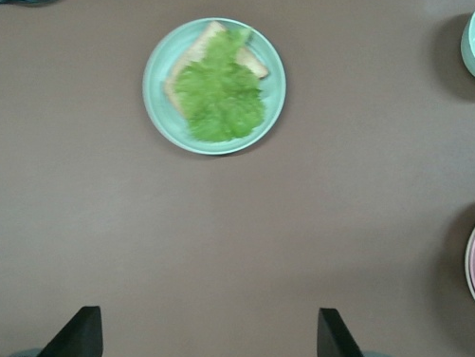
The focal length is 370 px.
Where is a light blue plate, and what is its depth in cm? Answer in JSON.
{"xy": [167, 120], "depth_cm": 51.9}
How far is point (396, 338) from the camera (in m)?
0.508
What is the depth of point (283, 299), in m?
0.514
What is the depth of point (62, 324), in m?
0.519
